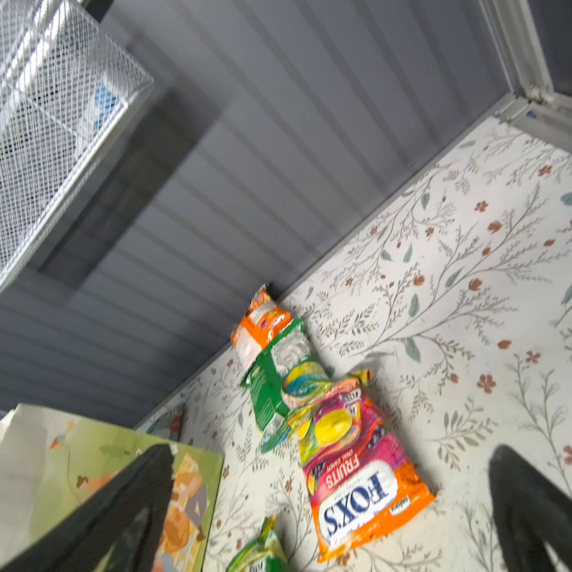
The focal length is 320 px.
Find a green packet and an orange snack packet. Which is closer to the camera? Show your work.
Green packet: pixel (259, 549), depth ≈ 34.2 cm
Orange snack packet: pixel (266, 320), depth ≈ 55.1 cm
Comparison: 34.2 < 55.1
Closer: green packet
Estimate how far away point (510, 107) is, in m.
0.482
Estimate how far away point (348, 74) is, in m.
0.458
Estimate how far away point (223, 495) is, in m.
0.466
